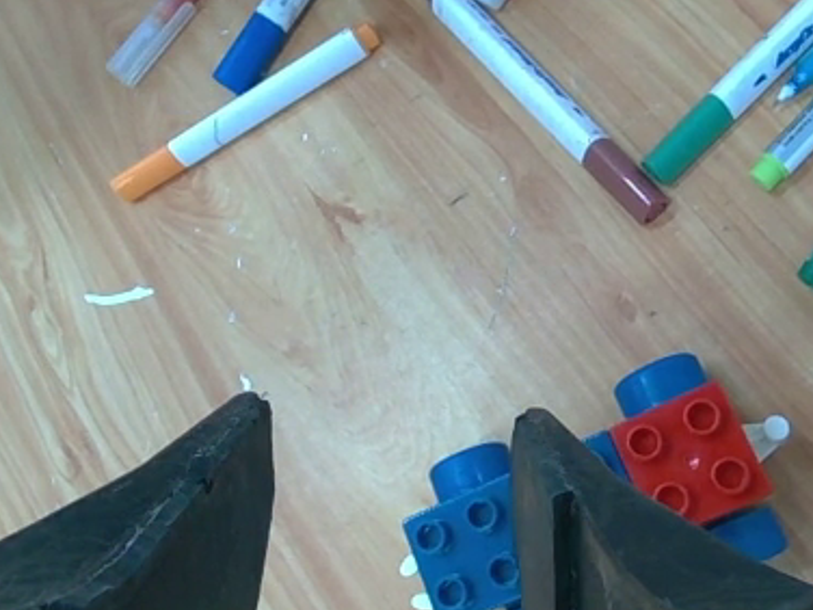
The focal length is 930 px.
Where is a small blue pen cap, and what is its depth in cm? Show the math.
Location: (241, 70)
Endpoints: (229, 87), (272, 22)
Span in the image = sqrt((272 - 229)**2 + (87 - 22)**2) = 78 px
Real span ~ 3.0 cm
Distance = focal length * real span / span in the image = 930 * 3.0 / 78 = 35.8 cm
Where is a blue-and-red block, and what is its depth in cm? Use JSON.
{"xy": [680, 448], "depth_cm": 23.9}
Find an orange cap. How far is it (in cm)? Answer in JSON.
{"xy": [156, 167], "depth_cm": 36.9}
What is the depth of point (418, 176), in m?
0.34
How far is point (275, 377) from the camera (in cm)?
34.0
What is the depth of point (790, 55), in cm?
29.0
